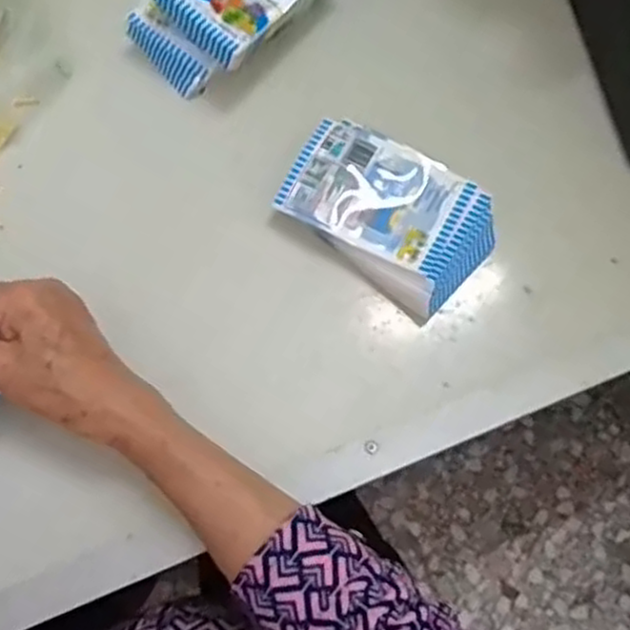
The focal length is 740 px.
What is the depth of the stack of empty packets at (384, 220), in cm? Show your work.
Opposite edges: (306, 141), (473, 274)
Real size ≈ 13.0 cm
Apparent size = sqrt((473 - 306)^2 + (274 - 141)^2) = 213 px
Distance from the camera = focal length * real size / apparent size = 740 * 13.0 / 213 = 45.2 cm
